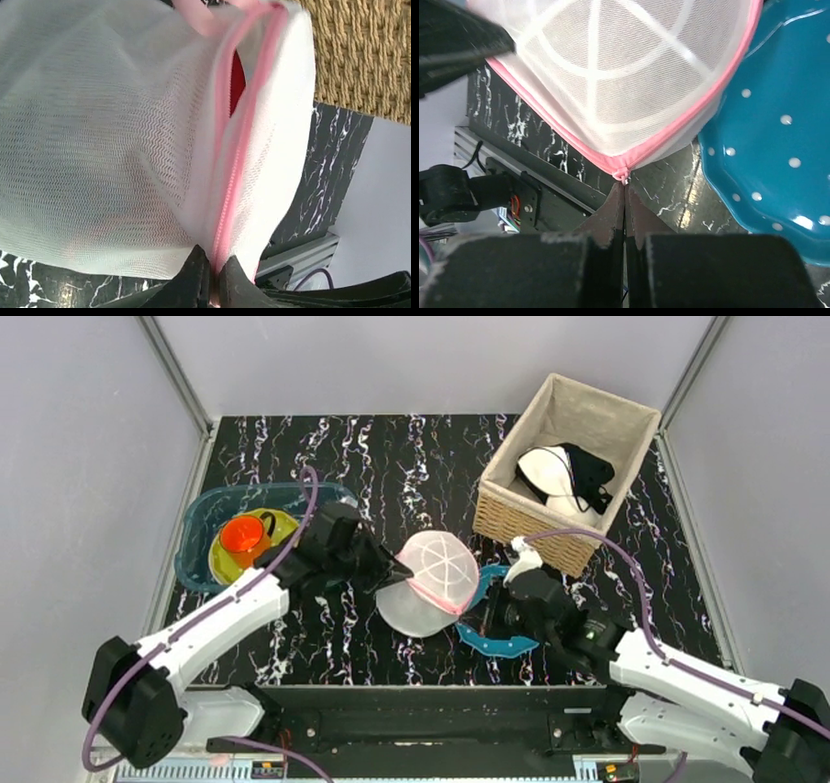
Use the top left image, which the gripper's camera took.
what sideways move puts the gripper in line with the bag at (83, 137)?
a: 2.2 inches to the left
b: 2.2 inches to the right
a
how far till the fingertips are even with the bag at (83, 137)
1.3 inches
